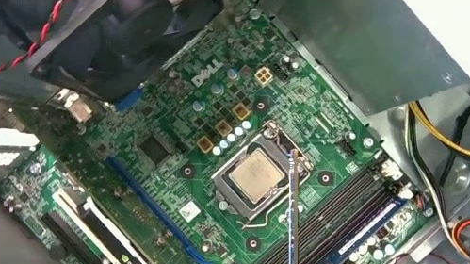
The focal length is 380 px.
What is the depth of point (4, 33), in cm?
14.6
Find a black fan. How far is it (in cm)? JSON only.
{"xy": [128, 20], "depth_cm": 17.2}
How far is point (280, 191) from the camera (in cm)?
28.5
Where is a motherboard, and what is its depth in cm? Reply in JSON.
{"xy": [155, 198], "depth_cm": 28.8}
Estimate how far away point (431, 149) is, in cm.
30.4
